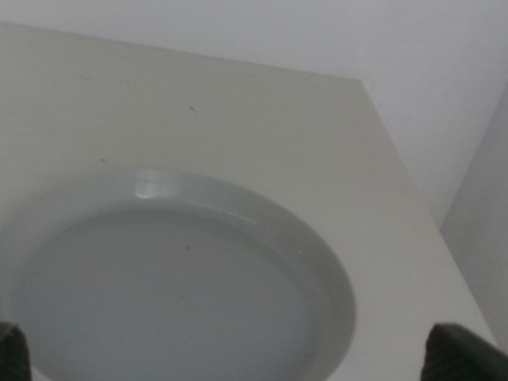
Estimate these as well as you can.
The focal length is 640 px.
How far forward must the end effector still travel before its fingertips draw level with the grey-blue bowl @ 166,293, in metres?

approx. 0.201 metres

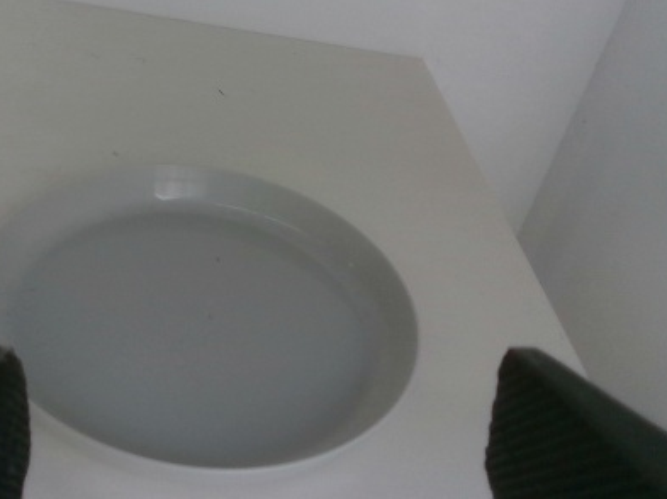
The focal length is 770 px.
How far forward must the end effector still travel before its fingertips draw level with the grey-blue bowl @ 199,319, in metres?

approx. 0.197 metres

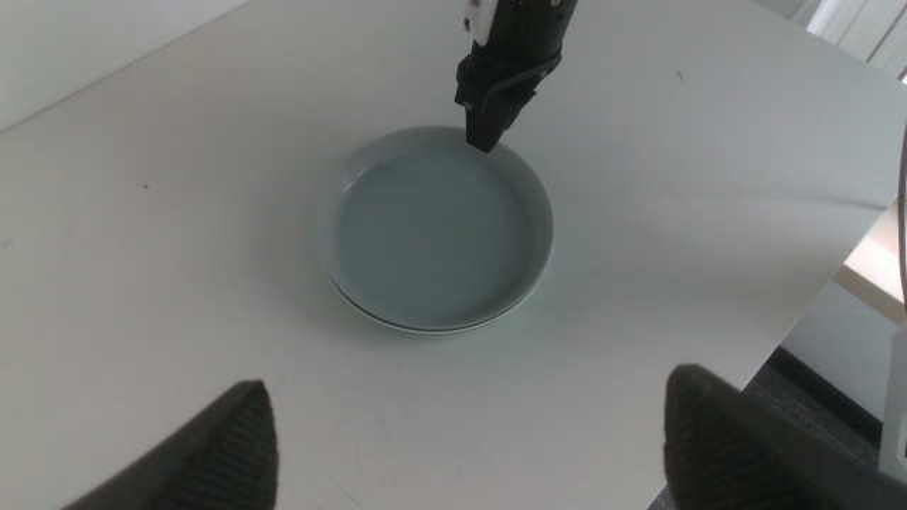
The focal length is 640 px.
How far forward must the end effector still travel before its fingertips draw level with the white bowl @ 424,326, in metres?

approx. 0.320 metres

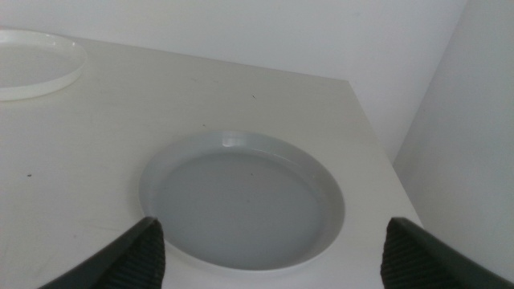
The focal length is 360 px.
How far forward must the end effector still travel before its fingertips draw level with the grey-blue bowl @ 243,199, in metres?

approx. 0.202 metres

